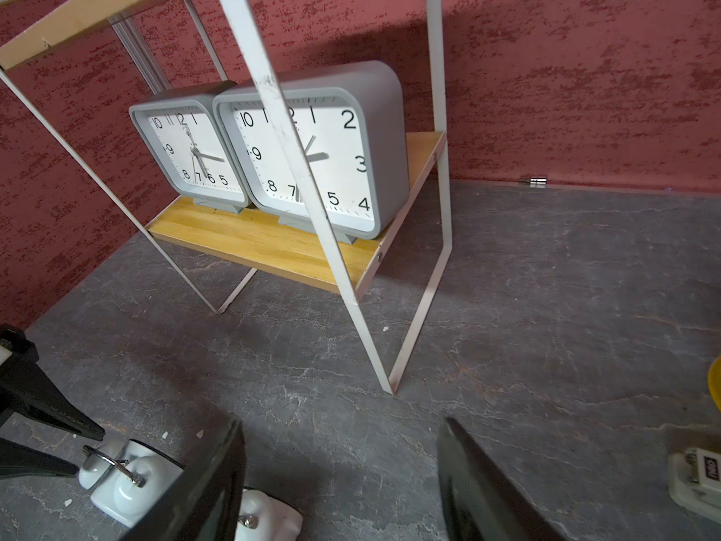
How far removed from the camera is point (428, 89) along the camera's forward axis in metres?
0.471

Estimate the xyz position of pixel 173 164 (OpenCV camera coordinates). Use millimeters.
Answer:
(-221, -117, 340)

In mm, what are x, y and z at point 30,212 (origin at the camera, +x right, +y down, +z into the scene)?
(-661, -108, 553)

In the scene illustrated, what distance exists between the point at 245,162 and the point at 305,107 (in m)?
0.090

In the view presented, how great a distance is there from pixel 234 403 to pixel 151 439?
10.8 cm

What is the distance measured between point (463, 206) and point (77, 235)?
2.628 feet

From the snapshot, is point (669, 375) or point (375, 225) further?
point (669, 375)

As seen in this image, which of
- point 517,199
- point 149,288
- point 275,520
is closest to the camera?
point 275,520

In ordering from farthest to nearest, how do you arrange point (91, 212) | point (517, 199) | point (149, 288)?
point (91, 212)
point (149, 288)
point (517, 199)

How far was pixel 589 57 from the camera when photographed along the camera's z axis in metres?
0.374

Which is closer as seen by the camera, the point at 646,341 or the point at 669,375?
the point at 669,375

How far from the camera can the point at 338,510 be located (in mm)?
269

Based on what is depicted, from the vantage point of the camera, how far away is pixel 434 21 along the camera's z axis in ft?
0.832

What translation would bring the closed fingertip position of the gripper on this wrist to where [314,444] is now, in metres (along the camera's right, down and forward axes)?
(-0.040, 0.115, 0.212)

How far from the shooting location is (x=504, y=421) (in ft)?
0.947

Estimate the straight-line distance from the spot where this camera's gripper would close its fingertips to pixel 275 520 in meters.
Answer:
0.162

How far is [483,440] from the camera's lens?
28.2 cm

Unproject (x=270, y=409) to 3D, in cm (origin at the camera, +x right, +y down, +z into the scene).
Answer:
(-10.3, 14.6, 33.9)

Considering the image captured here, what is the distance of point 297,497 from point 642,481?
10.82 inches

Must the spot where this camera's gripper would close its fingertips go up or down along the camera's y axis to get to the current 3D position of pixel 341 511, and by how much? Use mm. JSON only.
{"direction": "down", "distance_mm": 147}

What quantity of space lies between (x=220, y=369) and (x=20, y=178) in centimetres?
57.2

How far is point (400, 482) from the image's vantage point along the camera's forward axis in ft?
0.898

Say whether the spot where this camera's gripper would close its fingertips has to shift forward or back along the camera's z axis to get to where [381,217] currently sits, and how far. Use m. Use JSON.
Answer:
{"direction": "forward", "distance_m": 0.111}

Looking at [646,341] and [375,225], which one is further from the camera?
[646,341]

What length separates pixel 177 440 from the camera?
1.112 feet

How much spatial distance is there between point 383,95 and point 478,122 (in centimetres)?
36.6

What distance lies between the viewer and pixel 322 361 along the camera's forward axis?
0.364m
